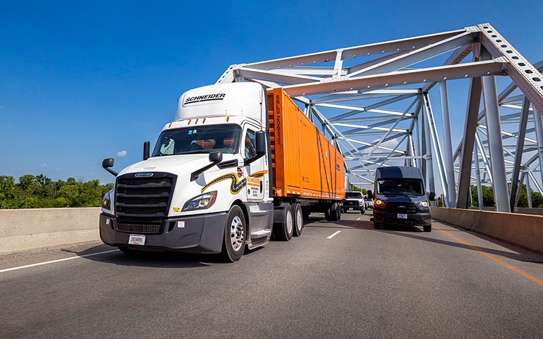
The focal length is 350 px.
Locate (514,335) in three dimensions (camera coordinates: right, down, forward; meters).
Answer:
(2.14, 1.46, 3.07)

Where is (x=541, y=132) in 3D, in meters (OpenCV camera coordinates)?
(23.09, -3.16, 29.89)

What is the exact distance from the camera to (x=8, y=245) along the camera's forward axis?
6.91m

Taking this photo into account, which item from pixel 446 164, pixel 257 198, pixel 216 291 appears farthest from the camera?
pixel 446 164

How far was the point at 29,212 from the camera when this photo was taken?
748 centimetres

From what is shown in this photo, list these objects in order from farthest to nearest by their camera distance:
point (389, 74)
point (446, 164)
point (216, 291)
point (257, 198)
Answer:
1. point (446, 164)
2. point (389, 74)
3. point (257, 198)
4. point (216, 291)

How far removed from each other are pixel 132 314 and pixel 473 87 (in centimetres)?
1938

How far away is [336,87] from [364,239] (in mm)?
6489

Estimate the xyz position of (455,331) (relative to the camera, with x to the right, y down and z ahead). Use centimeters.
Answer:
(167, 147, 318)

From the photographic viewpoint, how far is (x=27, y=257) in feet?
21.5

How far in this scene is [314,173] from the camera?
13852 mm

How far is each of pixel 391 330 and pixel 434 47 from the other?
14.7 metres

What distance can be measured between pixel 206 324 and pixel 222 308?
0.49 m

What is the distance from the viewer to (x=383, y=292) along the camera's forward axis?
4.46 meters

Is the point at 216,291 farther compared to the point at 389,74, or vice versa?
the point at 389,74

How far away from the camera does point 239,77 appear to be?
57.9ft

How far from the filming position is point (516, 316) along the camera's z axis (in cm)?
360

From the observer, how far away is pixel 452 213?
61.6ft

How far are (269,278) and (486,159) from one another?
5072 cm

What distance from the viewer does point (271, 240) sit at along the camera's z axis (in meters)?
9.80

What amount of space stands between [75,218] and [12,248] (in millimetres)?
1796

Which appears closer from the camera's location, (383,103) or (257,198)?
(257,198)

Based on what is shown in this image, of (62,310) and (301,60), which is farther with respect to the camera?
(301,60)
